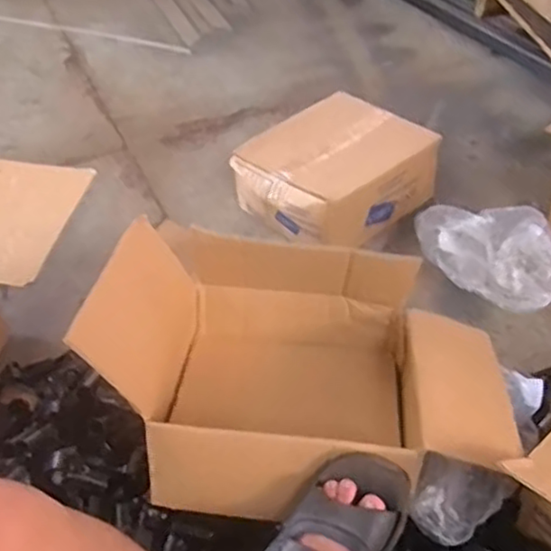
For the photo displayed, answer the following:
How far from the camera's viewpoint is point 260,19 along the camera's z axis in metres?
2.182

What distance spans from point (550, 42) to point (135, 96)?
1090mm

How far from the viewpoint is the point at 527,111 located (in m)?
1.688

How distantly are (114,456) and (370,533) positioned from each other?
353mm

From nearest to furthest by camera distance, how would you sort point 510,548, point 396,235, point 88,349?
1. point 88,349
2. point 510,548
3. point 396,235

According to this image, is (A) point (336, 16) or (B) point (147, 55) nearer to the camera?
(B) point (147, 55)

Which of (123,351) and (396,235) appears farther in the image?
(396,235)

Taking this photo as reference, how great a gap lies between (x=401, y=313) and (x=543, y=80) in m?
1.143

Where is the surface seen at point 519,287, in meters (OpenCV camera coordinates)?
(0.396, 0.019, 1.094)

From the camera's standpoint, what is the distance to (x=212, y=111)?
1.665 meters

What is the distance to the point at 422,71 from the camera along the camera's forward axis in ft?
6.109

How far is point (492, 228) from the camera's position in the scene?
116.1 cm

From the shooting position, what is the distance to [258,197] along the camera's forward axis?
1.258 meters

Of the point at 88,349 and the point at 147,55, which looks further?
the point at 147,55

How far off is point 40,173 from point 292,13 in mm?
1351

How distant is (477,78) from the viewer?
69.82 inches

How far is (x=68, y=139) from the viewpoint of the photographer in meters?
1.597

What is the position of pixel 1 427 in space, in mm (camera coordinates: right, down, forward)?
(-380, 211, 927)

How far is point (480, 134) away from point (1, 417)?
123.6cm

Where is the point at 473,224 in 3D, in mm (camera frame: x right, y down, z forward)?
(343, -89, 1165)

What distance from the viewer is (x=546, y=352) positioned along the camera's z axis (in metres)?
1.069

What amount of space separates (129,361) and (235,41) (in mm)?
1481

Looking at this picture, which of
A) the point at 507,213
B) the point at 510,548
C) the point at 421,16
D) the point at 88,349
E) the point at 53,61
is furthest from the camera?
the point at 421,16
